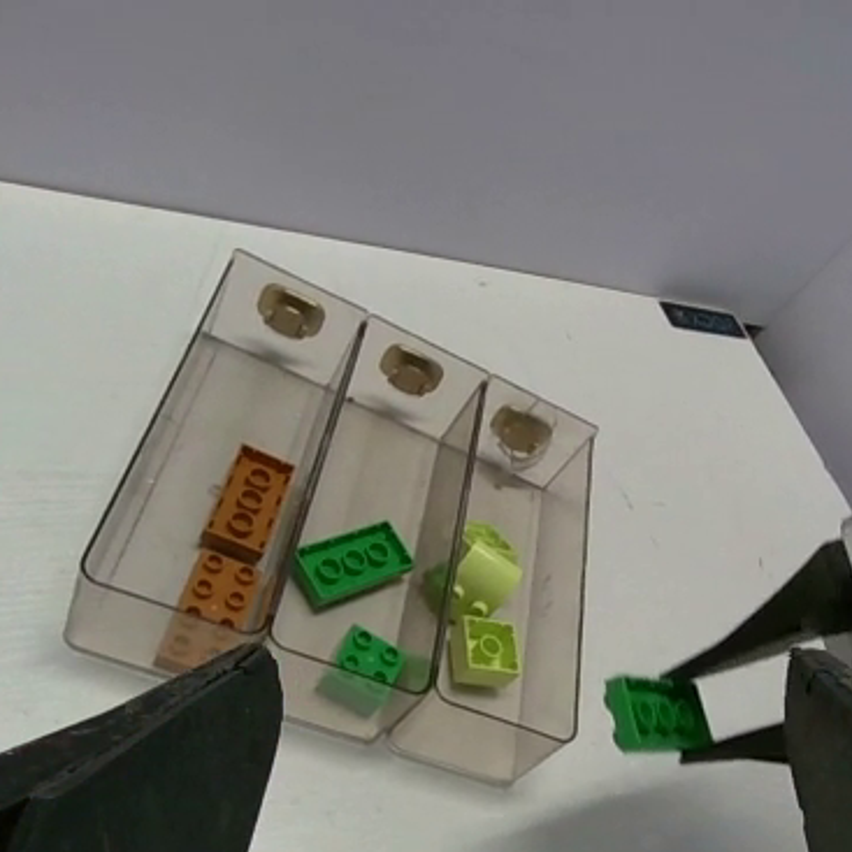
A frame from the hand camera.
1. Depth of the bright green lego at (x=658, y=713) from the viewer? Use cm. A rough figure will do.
~39 cm
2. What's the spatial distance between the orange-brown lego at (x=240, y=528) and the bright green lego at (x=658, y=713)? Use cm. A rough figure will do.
~23 cm
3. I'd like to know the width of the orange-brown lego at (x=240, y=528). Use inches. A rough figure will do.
~1 in
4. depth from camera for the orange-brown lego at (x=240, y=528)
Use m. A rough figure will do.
~0.46 m
